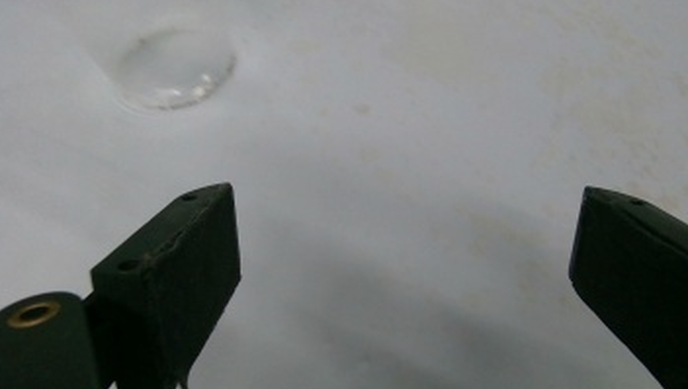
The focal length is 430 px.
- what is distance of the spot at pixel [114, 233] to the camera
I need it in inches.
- 5.6 in
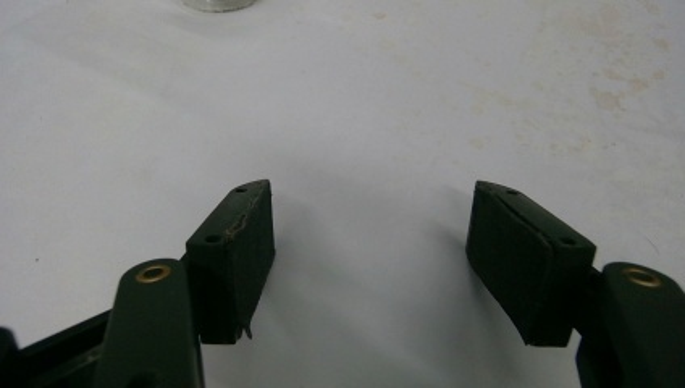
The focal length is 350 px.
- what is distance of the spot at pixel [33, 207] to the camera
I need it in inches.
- 4.5 in
